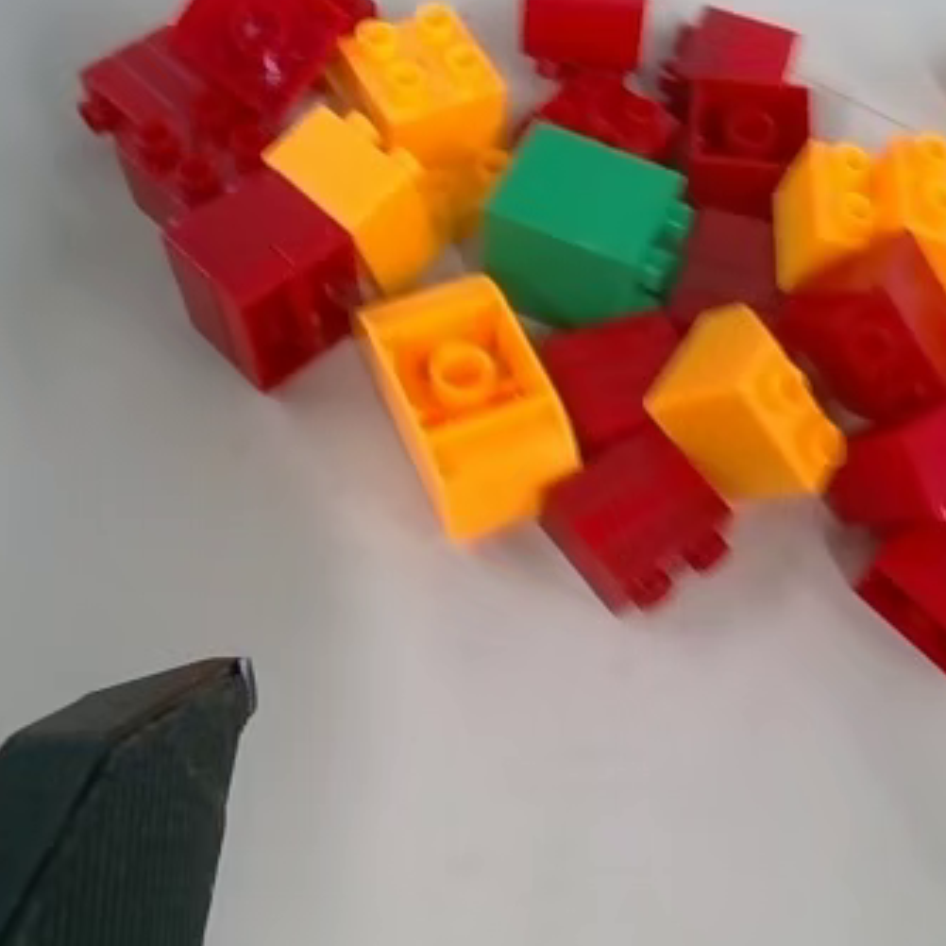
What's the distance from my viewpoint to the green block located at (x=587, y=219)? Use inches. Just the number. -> 9.3
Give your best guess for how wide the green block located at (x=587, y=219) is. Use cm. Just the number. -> 4.1
